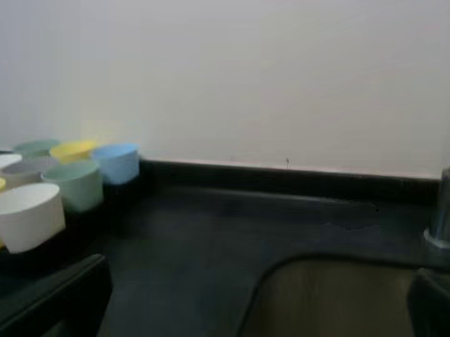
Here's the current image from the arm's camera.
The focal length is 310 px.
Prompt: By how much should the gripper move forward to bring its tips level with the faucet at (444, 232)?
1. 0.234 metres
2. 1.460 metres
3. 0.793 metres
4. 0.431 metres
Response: 1

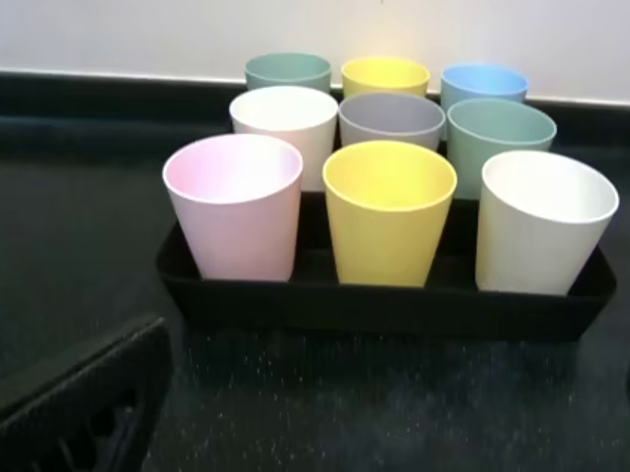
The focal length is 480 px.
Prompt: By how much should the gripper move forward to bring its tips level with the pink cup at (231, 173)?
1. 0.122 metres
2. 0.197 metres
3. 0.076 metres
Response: 2

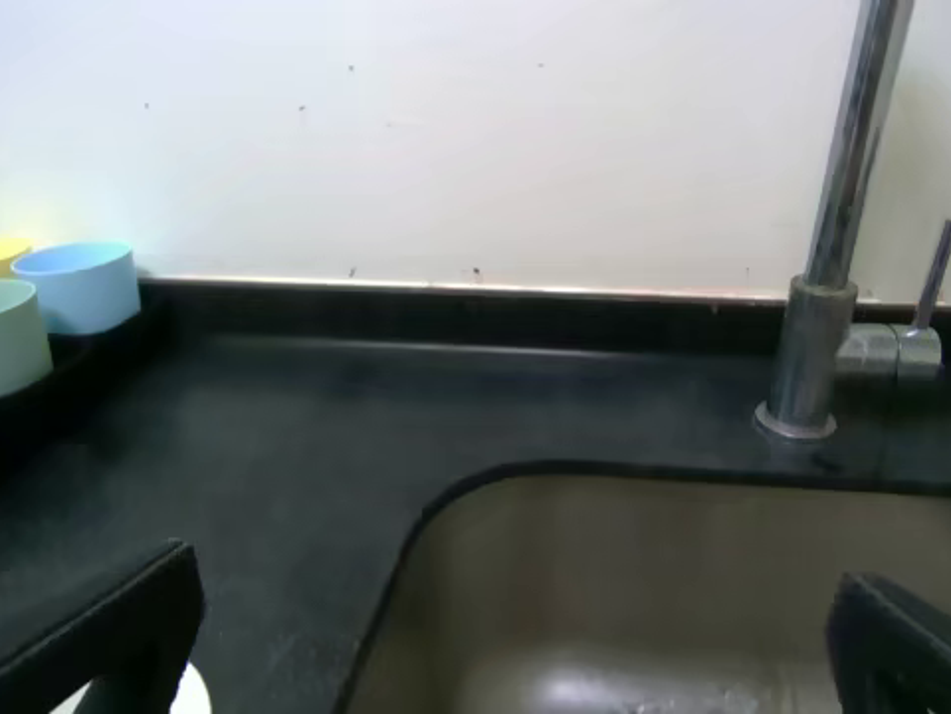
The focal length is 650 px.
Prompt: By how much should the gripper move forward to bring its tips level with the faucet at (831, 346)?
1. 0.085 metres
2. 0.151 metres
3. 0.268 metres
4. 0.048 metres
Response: 3

